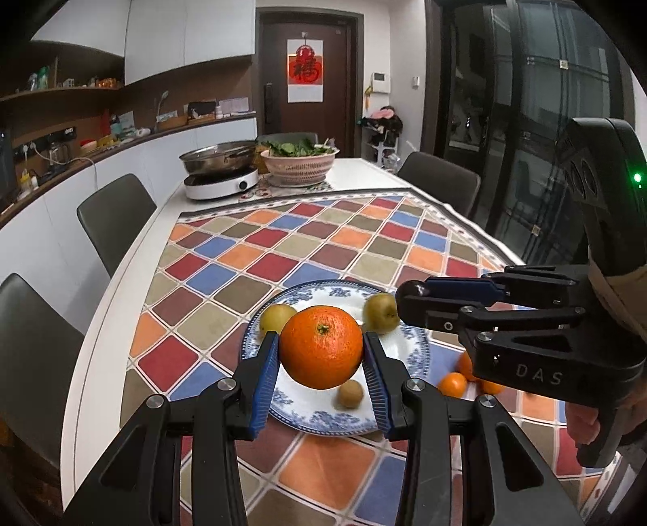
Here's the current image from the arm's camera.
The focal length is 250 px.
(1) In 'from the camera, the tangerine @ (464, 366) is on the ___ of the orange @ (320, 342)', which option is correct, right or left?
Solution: right
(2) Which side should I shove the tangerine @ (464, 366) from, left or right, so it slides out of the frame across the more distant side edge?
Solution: right
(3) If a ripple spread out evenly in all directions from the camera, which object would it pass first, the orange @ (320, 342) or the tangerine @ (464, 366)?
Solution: the orange
